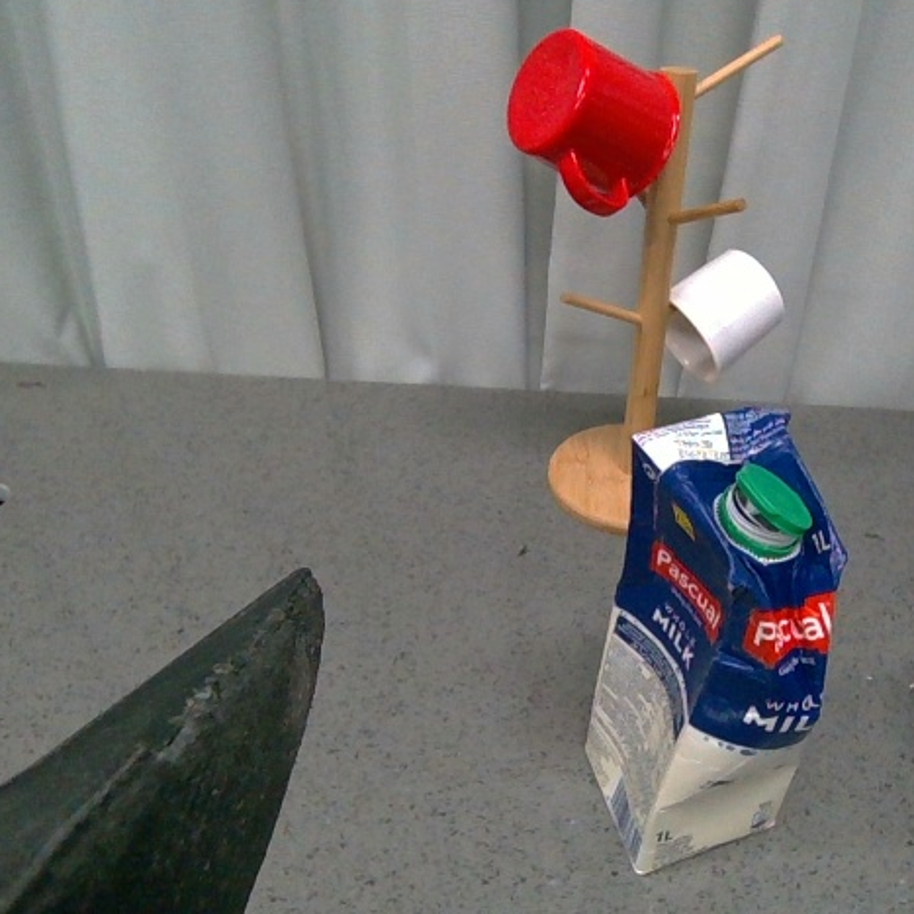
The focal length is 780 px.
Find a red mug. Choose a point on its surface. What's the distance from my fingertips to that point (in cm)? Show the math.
Where the fingertips would meet: at (649, 599), depth ≈ 10.2 cm
Red mug: at (592, 112), depth ≈ 38.9 cm
Forward = object depth - fingertip depth = 38.9 - 10.2 = 28.7 cm
Right of the fingertips ≈ 0.1 cm
Down from the fingertips ≈ -19.1 cm
Total distance = √(forward² + right² + down²) = √(28.7² + 0.1² + (-19.1)²) = 34.5 cm
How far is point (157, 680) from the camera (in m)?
0.076
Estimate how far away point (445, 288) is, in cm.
65.6
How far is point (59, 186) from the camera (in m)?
0.625
